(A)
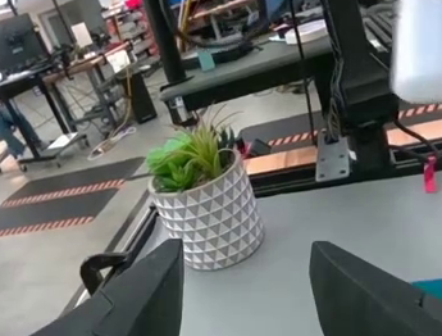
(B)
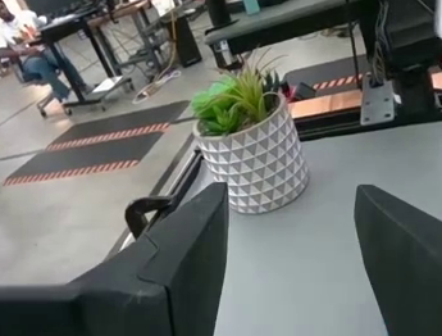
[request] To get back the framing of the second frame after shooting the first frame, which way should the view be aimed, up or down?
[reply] down
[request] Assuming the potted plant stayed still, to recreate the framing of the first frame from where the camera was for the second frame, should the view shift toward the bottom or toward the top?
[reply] toward the top
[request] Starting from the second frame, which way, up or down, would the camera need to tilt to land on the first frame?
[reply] up
